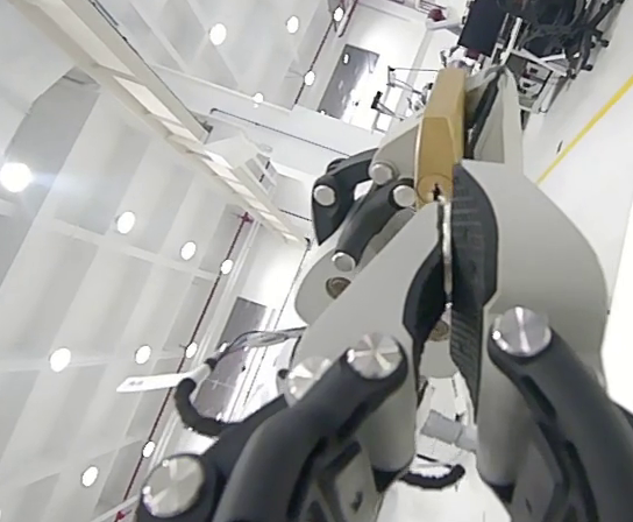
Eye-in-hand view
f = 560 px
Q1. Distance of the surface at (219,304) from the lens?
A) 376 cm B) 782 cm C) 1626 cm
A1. B

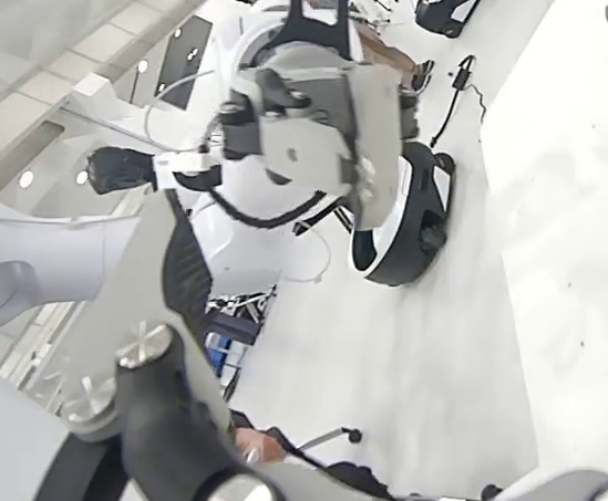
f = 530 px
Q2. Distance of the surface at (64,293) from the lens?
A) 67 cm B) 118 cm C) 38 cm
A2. A

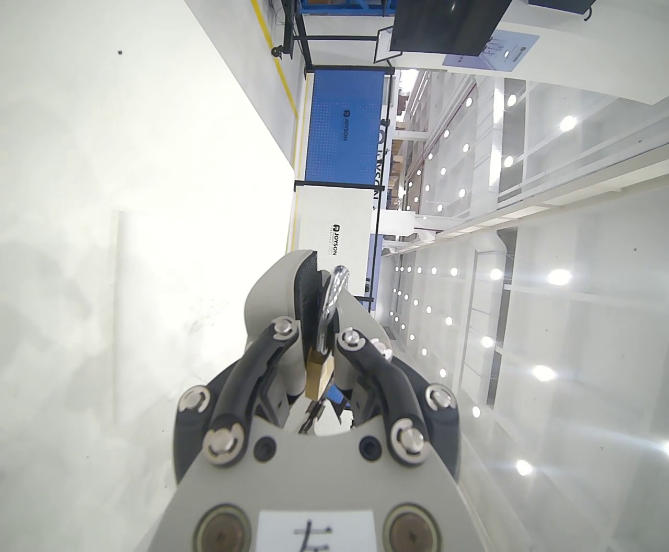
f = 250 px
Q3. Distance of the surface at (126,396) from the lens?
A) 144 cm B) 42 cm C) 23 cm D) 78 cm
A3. C

